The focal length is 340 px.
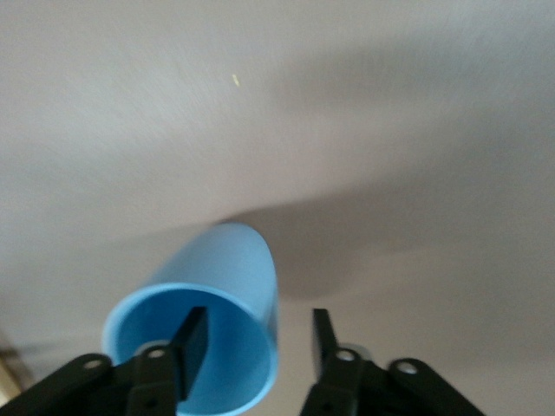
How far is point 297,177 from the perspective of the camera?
0.23m

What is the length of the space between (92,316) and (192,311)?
17.5 cm

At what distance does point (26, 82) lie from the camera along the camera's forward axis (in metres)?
0.22

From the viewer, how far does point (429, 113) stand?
21.2cm

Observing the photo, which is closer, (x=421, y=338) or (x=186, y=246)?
(x=186, y=246)

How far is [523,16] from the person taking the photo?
0.630 ft

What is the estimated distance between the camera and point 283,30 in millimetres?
200

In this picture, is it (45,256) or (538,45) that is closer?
(538,45)

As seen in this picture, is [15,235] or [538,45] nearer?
[538,45]

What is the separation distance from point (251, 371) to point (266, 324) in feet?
0.17

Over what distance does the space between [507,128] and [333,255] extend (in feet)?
0.46

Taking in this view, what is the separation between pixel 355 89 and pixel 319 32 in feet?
0.13

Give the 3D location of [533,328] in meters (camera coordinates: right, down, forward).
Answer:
(0.200, 0.092, 0.263)

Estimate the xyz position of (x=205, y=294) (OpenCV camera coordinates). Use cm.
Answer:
(-4.9, 5.4, 22.1)

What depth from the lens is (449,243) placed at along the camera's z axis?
0.792 ft

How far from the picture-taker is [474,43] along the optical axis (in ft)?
0.65

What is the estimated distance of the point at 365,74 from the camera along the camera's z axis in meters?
0.21

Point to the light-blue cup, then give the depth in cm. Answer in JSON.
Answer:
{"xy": [230, 269], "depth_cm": 16.1}
